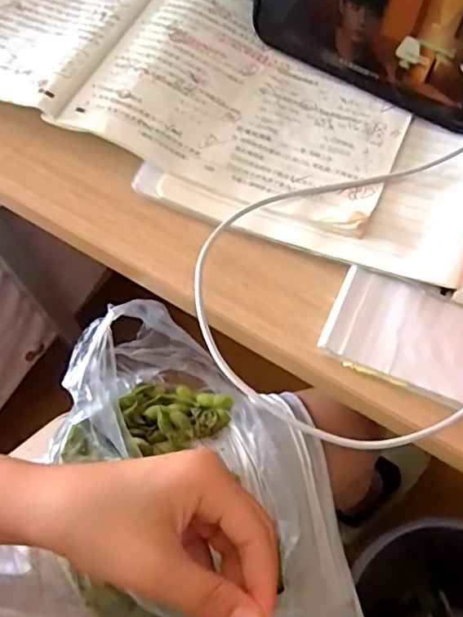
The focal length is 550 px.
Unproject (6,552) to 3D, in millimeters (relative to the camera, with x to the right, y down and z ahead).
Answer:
(-171, 187, 448)

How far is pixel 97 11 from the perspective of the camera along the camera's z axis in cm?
37.5

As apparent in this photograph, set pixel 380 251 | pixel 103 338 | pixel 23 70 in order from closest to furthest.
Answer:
1. pixel 380 251
2. pixel 23 70
3. pixel 103 338

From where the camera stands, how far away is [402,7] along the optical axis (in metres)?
0.305

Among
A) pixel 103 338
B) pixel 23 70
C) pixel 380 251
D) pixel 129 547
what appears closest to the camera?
pixel 129 547

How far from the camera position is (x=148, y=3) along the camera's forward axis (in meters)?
0.378

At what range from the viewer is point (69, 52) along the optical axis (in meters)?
0.355

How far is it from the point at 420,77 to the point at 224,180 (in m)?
0.134

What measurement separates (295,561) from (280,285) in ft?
0.956

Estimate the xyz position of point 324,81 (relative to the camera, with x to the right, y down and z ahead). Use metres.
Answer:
(0.063, -0.151, 0.360)

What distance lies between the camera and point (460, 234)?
0.297 meters

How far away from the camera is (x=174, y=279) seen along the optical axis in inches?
12.58

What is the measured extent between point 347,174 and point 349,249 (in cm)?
5.1

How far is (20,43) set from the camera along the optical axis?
0.371m

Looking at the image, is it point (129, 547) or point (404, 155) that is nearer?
point (129, 547)

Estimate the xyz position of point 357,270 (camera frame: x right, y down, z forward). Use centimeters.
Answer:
(7.1, -2.1, 30.2)

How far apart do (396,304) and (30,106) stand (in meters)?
0.244

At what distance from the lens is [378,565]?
0.939m

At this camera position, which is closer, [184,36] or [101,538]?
[101,538]

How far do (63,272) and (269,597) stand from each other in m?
0.620

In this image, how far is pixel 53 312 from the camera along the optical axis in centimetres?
83.1

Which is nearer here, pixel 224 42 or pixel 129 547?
pixel 129 547

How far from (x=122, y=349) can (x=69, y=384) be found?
0.051 meters
